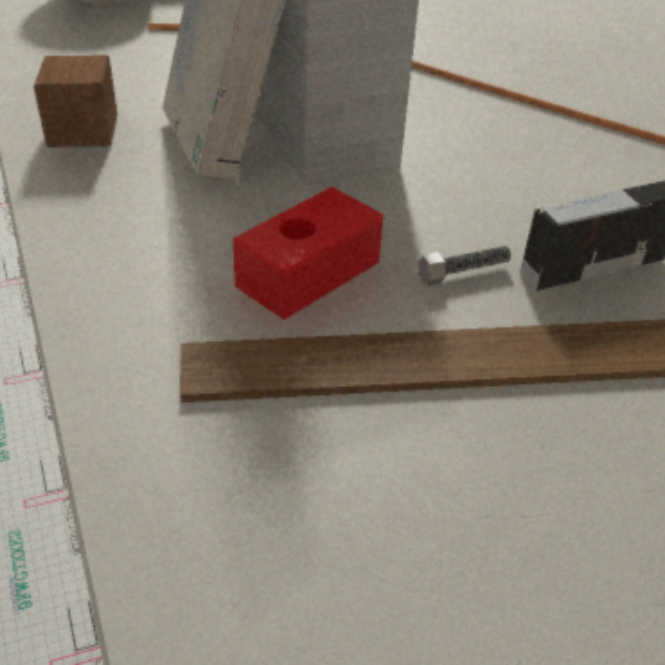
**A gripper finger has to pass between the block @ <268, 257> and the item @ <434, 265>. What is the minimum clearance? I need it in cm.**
1.9

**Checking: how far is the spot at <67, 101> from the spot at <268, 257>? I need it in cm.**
18.0

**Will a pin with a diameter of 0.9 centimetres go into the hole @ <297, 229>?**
yes

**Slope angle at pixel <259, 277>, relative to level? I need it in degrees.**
90

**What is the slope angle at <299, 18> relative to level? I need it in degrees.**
90

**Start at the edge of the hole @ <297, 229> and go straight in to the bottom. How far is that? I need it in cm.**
0.8

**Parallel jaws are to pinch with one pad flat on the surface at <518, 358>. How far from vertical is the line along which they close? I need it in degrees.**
0

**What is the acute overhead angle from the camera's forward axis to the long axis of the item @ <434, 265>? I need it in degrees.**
68

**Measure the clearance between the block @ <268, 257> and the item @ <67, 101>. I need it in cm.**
14.4

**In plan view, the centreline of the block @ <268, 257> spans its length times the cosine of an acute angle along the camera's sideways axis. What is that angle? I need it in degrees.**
46

